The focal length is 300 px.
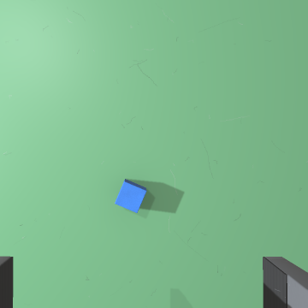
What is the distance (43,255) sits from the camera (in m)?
0.345

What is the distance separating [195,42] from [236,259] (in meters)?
0.255

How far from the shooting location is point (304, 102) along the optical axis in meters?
0.361

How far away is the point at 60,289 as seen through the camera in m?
0.347

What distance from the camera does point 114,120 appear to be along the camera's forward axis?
0.347m

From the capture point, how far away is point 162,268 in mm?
355

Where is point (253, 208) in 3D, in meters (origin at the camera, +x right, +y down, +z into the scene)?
(0.114, 0.063, 0.360)

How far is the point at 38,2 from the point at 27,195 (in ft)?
0.719

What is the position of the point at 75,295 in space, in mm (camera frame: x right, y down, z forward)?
(-92, 165, 349)

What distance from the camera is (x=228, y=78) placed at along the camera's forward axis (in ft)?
1.162

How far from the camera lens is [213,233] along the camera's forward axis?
35.8 cm

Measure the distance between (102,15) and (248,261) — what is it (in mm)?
328

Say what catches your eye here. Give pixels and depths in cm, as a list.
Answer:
- block [131, 196]: 32.4 cm

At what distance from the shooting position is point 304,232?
1.197 ft
